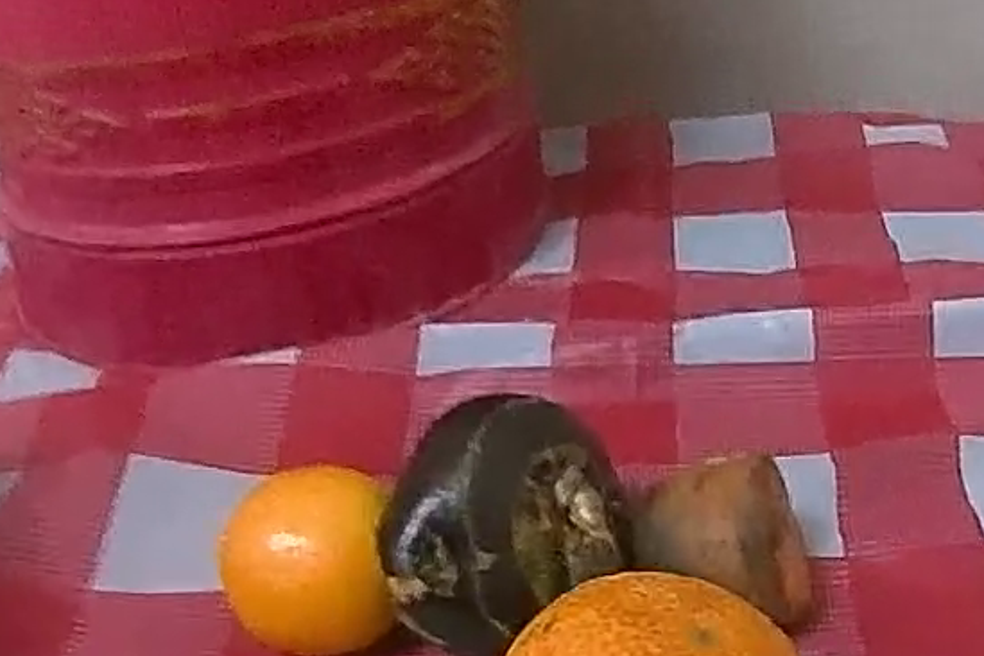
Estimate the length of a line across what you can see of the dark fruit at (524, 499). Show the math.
True size ~ 4.1 cm
Edge pixels: (393, 592), (601, 446)
Size in pixels = sqrt((601 - 393)**2 + (592 - 446)**2) = 254 px
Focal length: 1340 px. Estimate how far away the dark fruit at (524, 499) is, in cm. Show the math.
Distance = focal length * true size / size in pixels = 1340 * 4.1 / 254 = 21.6 cm
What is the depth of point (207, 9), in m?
0.26
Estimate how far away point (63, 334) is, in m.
0.31
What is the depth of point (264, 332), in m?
0.30
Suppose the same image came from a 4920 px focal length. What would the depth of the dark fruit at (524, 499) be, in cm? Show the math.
Distance = focal length * true size / size in pixels = 4920 * 4.1 / 254 = 79.4 cm
